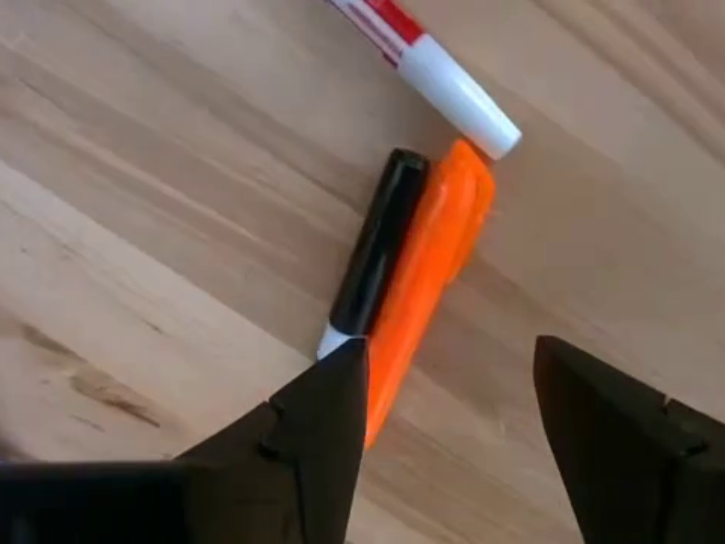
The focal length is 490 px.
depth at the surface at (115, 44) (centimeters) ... 13.0
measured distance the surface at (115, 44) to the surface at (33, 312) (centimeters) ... 8.8
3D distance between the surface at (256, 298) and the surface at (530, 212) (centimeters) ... 7.9
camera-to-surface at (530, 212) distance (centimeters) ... 11.8
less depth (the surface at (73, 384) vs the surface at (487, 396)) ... surface at (487, 396)
